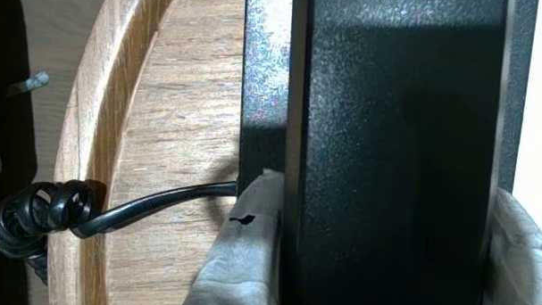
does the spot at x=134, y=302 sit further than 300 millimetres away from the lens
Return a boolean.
False
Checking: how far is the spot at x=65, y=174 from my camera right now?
18.5 centimetres.
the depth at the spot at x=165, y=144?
19.1 centimetres.
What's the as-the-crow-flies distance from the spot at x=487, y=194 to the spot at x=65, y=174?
13.0 centimetres.
